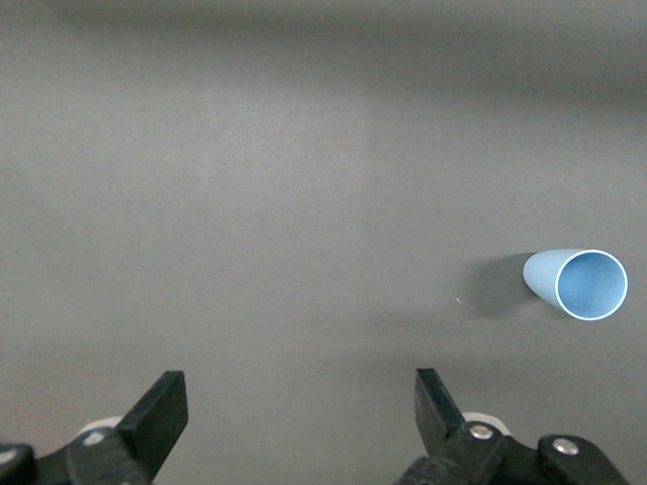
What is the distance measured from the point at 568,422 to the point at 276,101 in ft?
1.96

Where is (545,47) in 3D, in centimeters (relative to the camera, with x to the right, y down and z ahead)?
(28.7, -26.1, 50.9)

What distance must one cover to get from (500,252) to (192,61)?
48.8cm

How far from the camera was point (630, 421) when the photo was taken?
540 mm

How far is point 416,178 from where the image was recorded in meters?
0.52

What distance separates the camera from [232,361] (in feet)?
1.79

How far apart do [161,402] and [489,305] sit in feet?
1.62

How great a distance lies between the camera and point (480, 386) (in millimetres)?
541

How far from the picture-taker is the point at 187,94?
1.719ft

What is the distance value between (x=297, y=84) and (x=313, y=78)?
23 mm

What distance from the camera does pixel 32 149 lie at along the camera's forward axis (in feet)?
1.75

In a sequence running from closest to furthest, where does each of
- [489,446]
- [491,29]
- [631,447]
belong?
[489,446] → [491,29] → [631,447]

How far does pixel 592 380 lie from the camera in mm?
537

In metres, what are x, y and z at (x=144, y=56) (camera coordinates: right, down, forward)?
(-0.245, -0.257, 0.522)

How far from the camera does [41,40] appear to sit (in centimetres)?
52.3

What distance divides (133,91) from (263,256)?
0.28m

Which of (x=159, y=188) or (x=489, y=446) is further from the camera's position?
(x=159, y=188)

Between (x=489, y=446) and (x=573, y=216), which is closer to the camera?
(x=489, y=446)

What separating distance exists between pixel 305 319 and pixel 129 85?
398 millimetres

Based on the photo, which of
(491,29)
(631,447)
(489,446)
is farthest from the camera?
(631,447)

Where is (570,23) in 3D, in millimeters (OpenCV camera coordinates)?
(318, -291, 506)

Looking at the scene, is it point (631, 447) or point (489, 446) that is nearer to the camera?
point (489, 446)

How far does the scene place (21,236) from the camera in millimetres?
542
